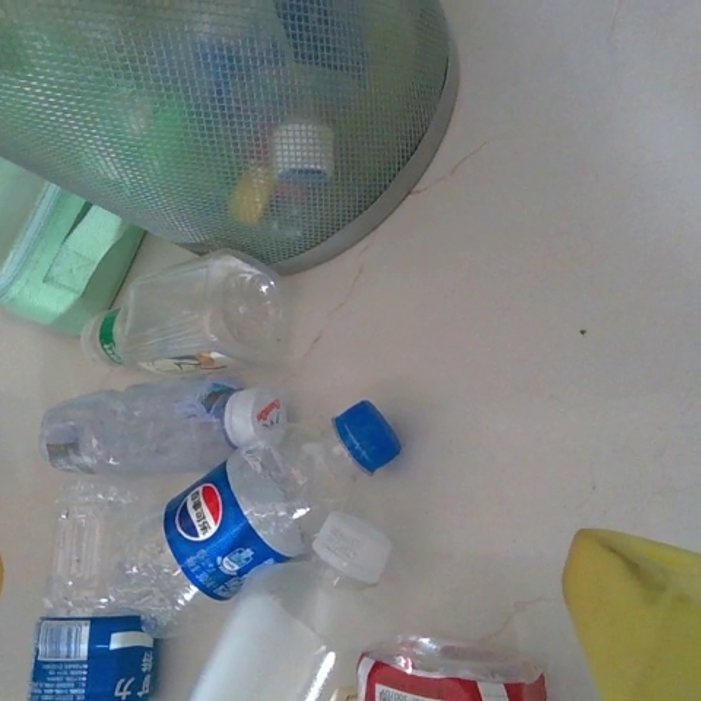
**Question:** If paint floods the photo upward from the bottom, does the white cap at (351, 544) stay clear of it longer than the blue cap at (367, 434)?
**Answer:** No.

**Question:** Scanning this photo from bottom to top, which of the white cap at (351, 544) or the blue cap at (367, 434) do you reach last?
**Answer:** The blue cap.

